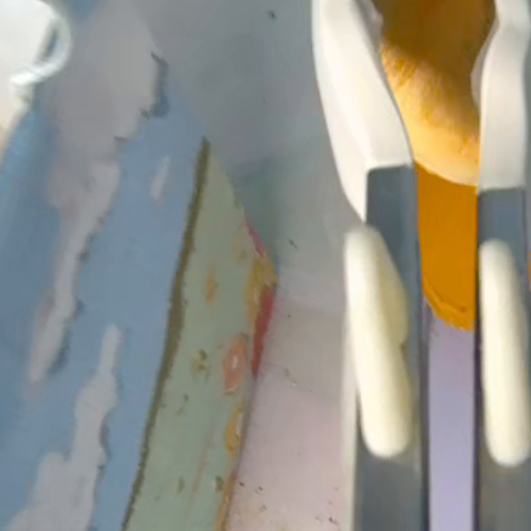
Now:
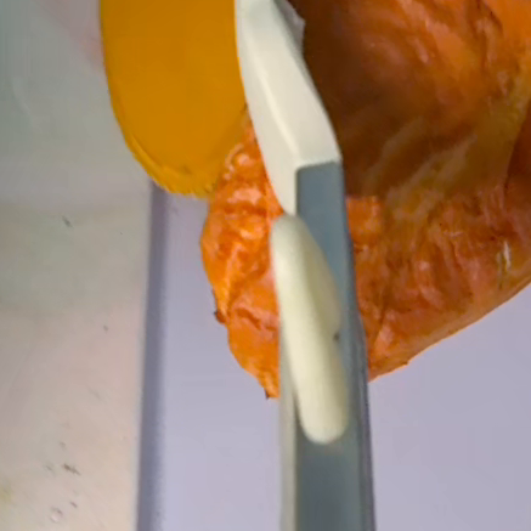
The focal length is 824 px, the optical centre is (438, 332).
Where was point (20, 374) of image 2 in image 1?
[303, 441]
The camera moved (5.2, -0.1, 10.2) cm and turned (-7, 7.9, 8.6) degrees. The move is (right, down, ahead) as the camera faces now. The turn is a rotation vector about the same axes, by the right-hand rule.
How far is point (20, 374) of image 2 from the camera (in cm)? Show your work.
In image 1: (303, 441)
Lens distortion: small, but non-square pixels can throw off triangulation
Estimated depth ≈ 38.2 cm
